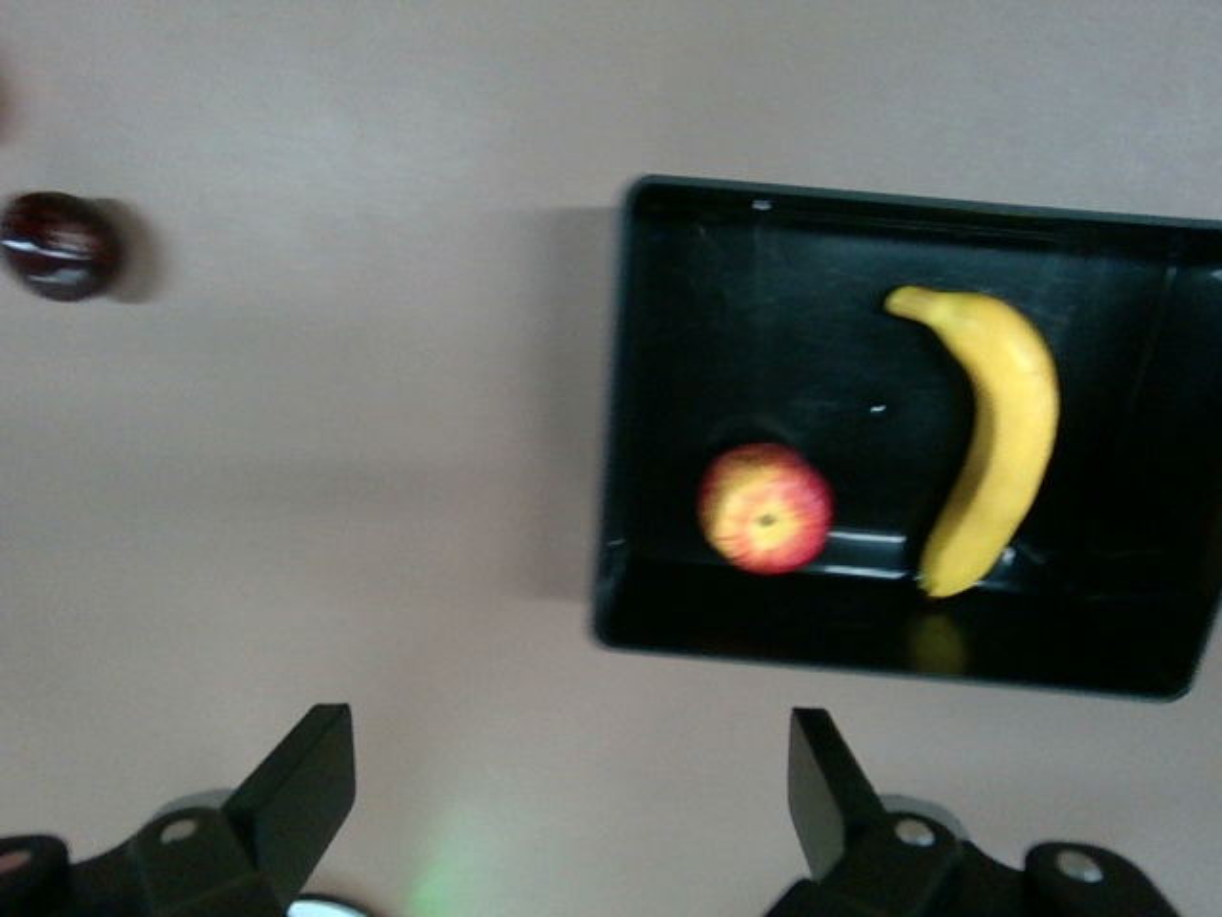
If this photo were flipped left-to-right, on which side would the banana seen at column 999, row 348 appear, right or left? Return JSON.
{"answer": "left"}
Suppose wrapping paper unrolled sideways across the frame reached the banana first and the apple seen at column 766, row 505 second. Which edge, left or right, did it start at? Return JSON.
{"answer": "right"}
